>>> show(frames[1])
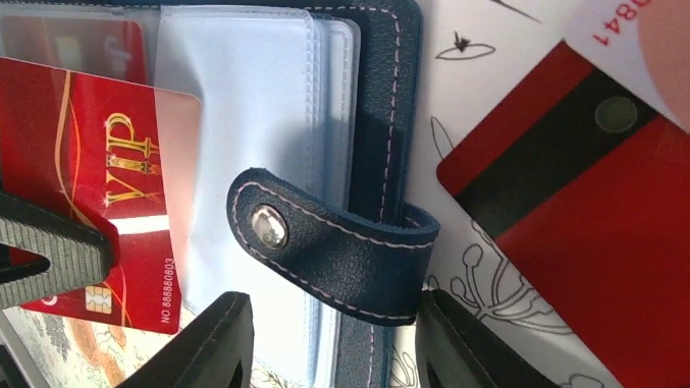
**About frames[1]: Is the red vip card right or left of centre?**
Right.

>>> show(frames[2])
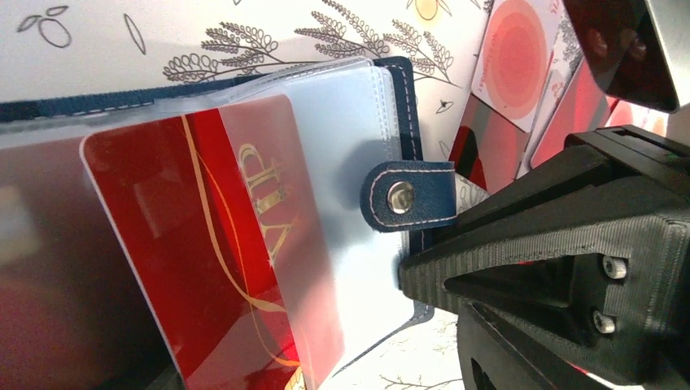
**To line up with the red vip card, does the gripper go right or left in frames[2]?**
Left.

